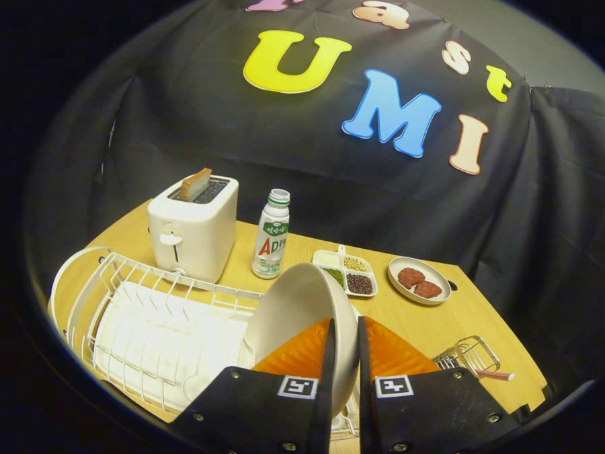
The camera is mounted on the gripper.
**Please estimate how far the spot at (263, 276) lies from the light wooden table at (425, 325). Report lengths in inches. No need to be exact. Leave out the unit.**
14

**Please estimate how far the spot at (390, 235) lies from the spot at (343, 156). Report lengths in inches. No need to be exact. Leave out the unit.**
15

**Please estimate how far the spot at (245, 279) lies from the spot at (423, 345). Report lengths in inches. No need to be exact. Leave out the unit.**
15

**Please estimate how far the spot at (414, 274) lies from the spot at (240, 102). Report lengths in inches. No need to be exact. Leave out the unit.**
31

**camera to the light wooden table at (425, 325) distance pls
Report lengths in inches. No need to be exact. Leave out the unit.**
14

**Identify whichever of the spot at (240, 102) and the spot at (423, 345) lies farther from the camera.**
spot at (240, 102)

**depth check: the spot at (245, 279) beyond the spot at (390, 235)? (yes/no)**
no

**How do the spot at (263, 276) and the spot at (414, 274) compare, which is closer to the camera?**
spot at (263, 276)

